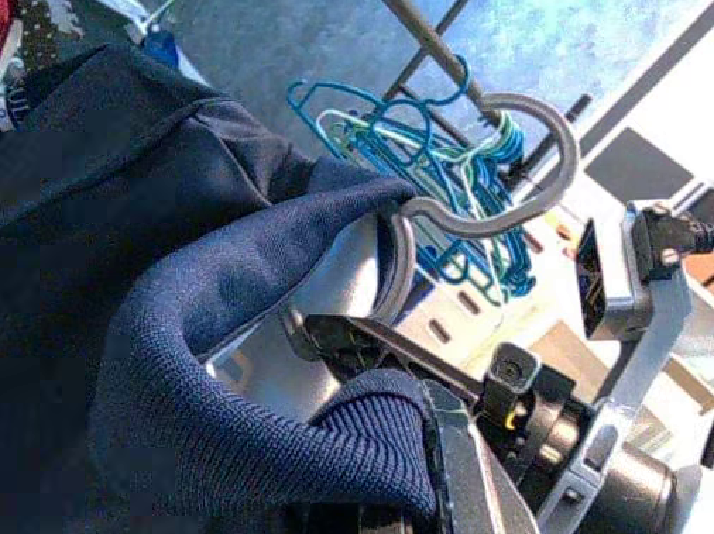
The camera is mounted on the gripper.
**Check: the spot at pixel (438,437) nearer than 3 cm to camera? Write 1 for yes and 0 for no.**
0

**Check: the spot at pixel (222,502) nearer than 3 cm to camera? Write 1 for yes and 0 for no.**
0

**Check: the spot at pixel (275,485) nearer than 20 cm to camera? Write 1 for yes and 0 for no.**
1

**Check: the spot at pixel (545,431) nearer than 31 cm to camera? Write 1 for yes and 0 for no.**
1

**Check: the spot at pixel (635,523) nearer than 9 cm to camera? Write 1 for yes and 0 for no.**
0

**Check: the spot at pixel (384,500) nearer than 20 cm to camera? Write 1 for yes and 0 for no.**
1

